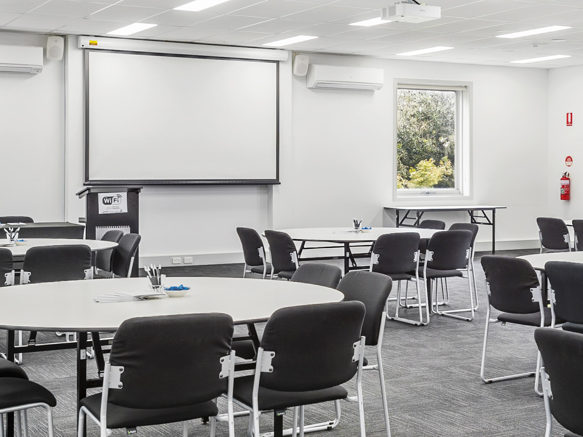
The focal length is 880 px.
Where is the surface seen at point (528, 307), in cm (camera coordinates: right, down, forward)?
(139, 52, 507)

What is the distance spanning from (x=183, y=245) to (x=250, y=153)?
153 centimetres

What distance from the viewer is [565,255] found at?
5.78 m

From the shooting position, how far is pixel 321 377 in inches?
133

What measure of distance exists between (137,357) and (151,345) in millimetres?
58

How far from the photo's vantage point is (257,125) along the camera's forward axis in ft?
39.7

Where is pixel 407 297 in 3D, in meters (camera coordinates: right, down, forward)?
(1.17, 0.80, 8.80)

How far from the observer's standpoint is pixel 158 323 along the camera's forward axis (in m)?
3.06

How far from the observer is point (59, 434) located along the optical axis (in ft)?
15.1

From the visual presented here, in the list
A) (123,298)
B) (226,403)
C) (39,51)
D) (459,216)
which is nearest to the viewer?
(123,298)

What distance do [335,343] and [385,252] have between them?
3878 millimetres

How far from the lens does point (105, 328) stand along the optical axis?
325 centimetres

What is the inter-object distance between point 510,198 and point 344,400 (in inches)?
387

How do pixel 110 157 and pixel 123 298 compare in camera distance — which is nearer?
pixel 123 298

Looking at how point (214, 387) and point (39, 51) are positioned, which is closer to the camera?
point (214, 387)

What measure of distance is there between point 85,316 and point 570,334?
74.1 inches

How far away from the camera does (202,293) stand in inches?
166

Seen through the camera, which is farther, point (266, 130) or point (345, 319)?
point (266, 130)

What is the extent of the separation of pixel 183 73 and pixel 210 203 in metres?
1.79

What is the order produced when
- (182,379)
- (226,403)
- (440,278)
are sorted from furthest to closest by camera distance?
1. (440,278)
2. (226,403)
3. (182,379)

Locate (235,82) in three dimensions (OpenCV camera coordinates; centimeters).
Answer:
(-75, -185, 1195)

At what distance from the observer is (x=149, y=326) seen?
3042 millimetres

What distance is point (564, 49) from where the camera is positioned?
11879 millimetres
